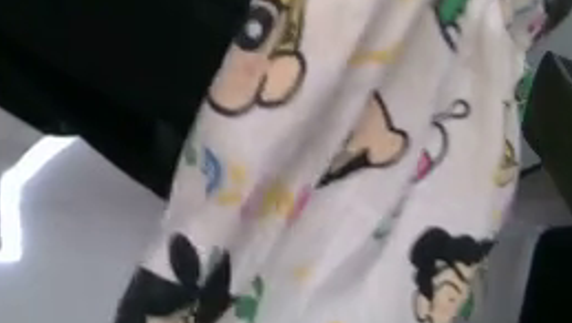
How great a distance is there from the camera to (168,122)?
0.69 m

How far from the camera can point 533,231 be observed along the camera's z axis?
0.83m

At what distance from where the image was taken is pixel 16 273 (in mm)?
1278

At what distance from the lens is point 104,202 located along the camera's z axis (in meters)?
1.30

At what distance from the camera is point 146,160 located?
0.74 m

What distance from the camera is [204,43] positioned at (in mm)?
622
